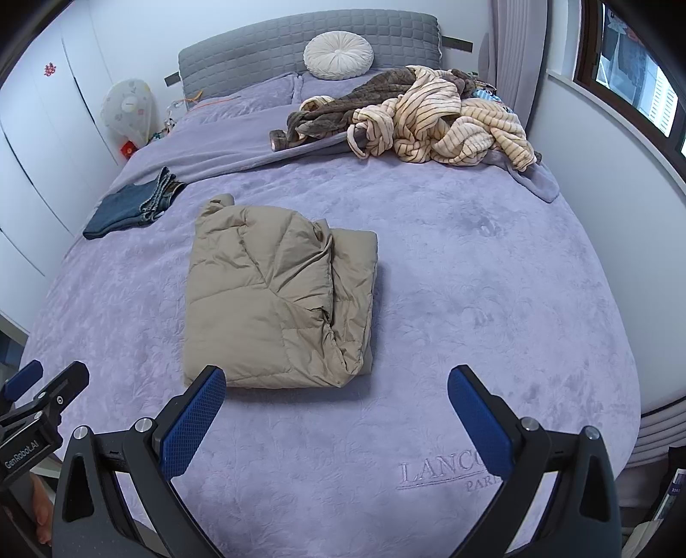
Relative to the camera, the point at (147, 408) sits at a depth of 35.9cm.
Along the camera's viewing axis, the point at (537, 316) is 38.2cm out.
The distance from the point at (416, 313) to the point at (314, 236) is 20.3cm.
